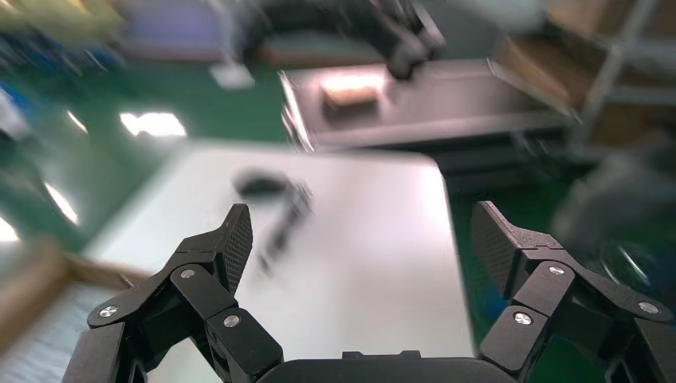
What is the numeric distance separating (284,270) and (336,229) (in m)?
0.116

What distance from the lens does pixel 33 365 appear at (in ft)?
1.374

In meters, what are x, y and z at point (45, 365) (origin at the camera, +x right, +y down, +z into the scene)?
(-0.356, 0.205, 0.418)

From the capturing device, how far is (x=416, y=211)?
2.047 feet

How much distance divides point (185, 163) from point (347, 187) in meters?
0.336

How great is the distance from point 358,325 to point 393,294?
2.77 inches

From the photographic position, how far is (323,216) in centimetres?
60.7

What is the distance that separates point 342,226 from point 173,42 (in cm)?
346.4

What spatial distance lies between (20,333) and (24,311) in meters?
0.026

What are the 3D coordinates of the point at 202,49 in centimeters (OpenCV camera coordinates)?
(-130.4, -139.9, 330.8)

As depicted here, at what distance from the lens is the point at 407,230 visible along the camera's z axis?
58.8 cm

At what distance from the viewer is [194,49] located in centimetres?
330.0

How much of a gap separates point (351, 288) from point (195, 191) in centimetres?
34.9

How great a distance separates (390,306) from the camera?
47.9 centimetres

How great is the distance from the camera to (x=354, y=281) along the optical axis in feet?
1.667

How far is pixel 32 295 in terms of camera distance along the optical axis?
17.64 inches

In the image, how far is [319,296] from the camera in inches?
19.19

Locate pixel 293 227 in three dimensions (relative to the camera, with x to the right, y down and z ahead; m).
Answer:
(-0.075, 0.054, 0.581)
